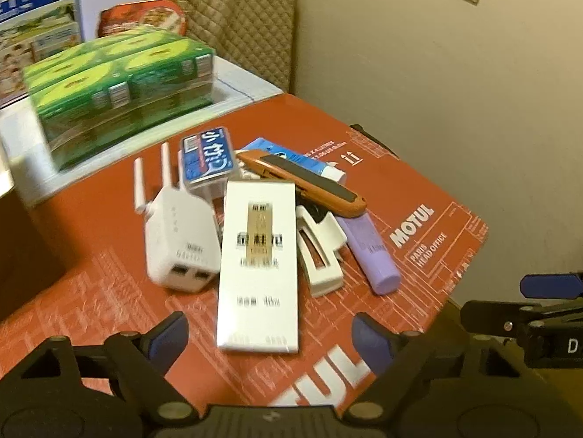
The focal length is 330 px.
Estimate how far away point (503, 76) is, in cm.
59.0
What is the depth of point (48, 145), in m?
0.328
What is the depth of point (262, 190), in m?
0.276
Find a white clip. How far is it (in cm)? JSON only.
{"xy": [328, 237], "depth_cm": 30.0}
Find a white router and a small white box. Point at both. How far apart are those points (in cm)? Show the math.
White router: pixel (182, 245), depth ≈ 25.5 cm
Small white box: pixel (257, 296), depth ≈ 23.7 cm
Difference in the image plane ≈ 7.1 cm
Depth difference = 25.5 − 23.7 = 1.8 cm
Straight-line distance = √(difference in the image plane² + depth difference²) = √(7.1² + 1.8²) = 7.3 cm
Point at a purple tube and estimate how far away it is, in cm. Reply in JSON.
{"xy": [371, 254], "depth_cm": 29.4}
